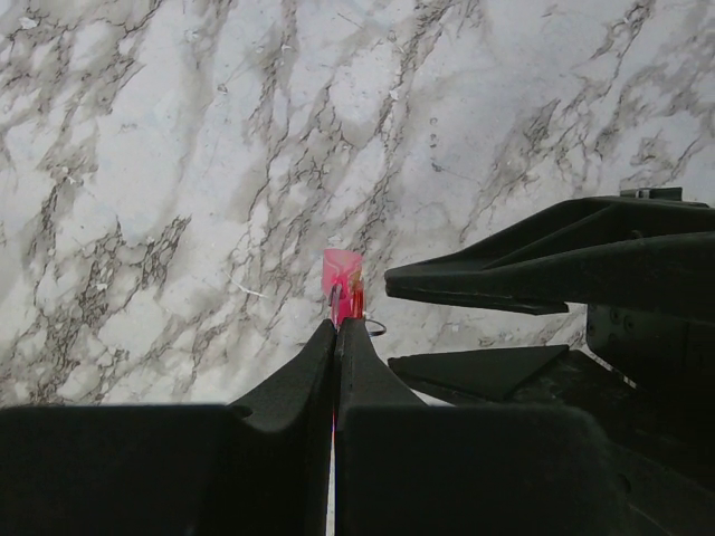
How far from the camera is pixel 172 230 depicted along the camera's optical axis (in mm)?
349

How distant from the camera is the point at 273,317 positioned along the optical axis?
36.0cm

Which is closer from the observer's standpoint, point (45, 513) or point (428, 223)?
point (45, 513)

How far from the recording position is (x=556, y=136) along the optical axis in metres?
0.350

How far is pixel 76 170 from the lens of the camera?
13.44 inches

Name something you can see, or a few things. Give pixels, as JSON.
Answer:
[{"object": "pink strip", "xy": [342, 278]}]

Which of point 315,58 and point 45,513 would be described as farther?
point 315,58

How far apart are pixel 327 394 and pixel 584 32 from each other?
381mm

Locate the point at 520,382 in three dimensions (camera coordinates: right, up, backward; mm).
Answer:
(52, -36, -144)

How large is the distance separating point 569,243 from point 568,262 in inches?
1.22

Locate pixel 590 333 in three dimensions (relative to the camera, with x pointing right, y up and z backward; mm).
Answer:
(89, -23, -170)

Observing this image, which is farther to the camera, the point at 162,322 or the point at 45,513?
the point at 162,322

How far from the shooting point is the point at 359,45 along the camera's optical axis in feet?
1.107

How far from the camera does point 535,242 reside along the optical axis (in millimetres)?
145

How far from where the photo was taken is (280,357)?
0.364 metres

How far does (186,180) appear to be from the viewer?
345mm

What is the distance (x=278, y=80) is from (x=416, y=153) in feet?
0.397
